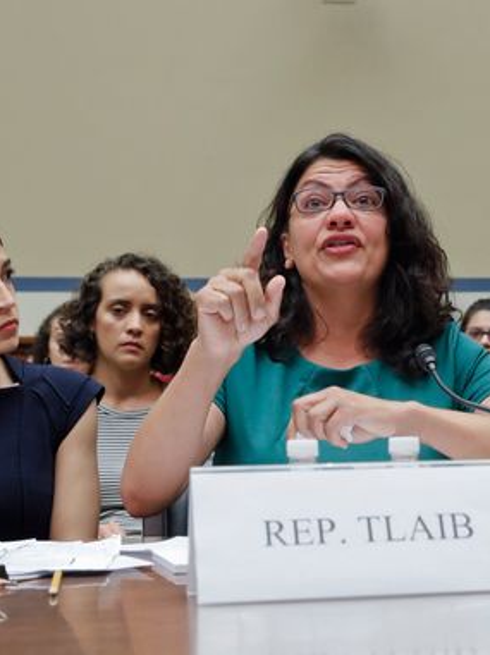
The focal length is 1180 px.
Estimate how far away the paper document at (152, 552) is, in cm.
132.8
